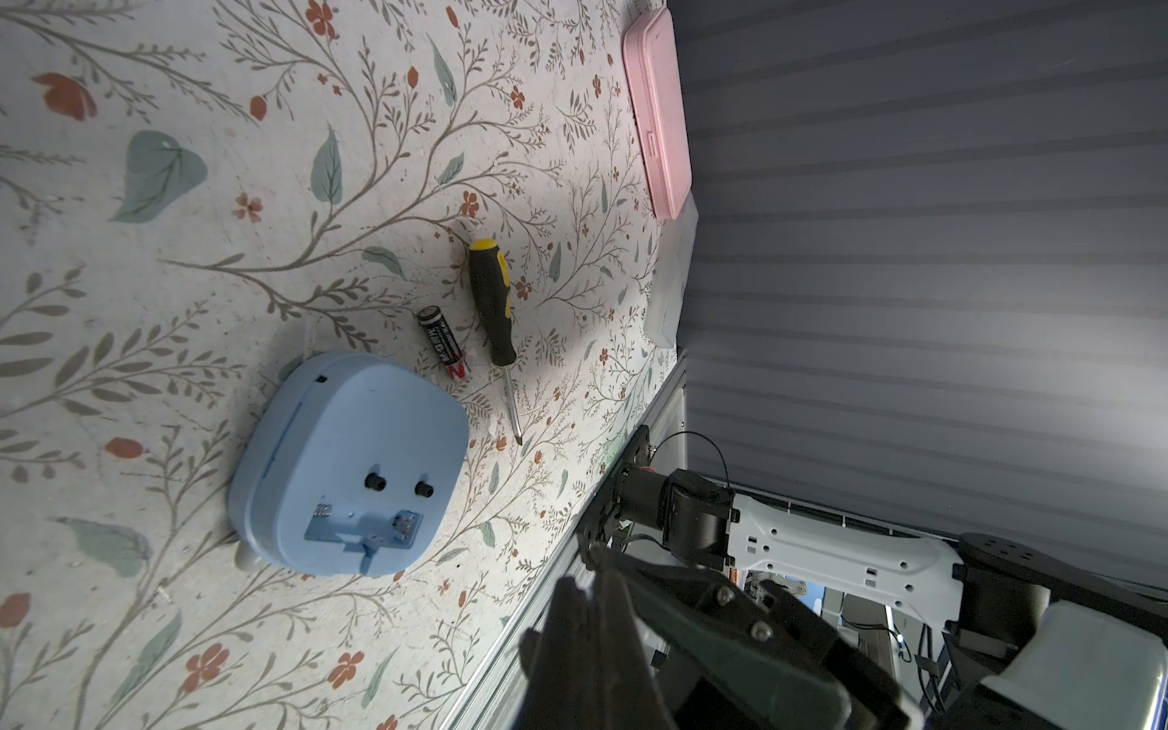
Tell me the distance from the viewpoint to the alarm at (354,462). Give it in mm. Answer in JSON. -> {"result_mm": 173}
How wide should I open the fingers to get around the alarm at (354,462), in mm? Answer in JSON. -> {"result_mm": 92}
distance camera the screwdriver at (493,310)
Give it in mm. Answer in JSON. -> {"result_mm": 266}
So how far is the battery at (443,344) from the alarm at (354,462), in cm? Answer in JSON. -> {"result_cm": 8.8}
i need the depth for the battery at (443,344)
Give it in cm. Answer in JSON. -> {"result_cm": 24.3}
